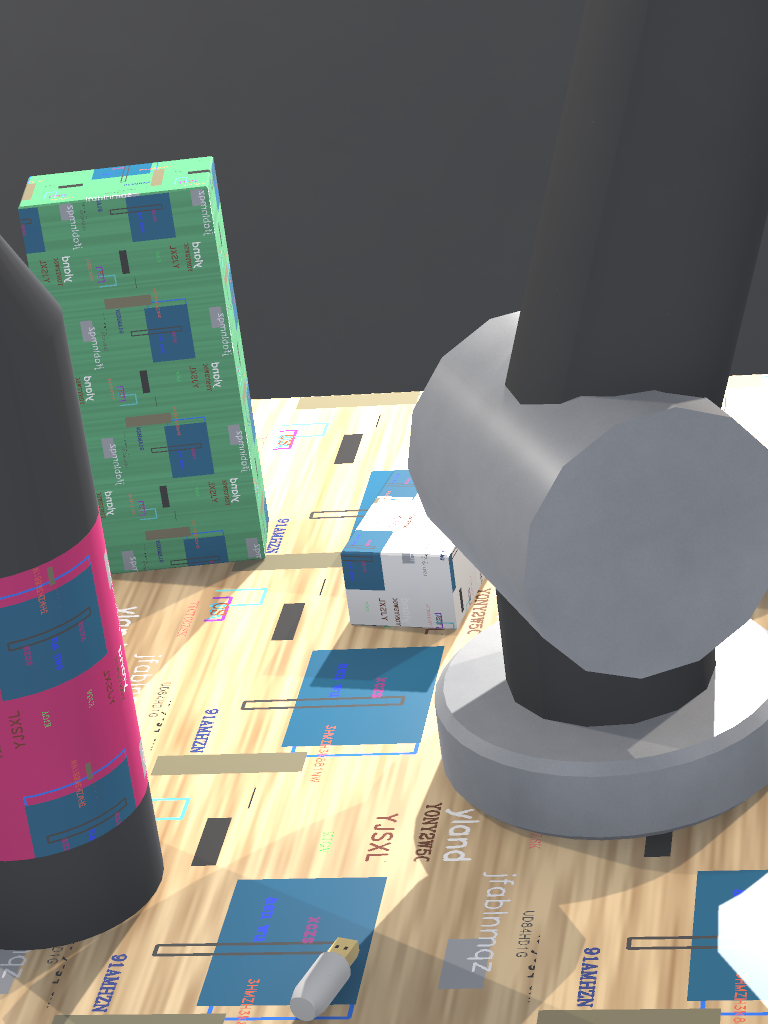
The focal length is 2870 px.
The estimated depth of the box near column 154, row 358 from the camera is 1.290 metres.
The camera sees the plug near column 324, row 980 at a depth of 1.013 metres.
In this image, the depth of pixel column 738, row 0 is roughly 0.996 metres.
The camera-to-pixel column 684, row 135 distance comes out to 1.011 metres.
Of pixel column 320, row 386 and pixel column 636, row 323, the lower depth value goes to pixel column 636, row 323.
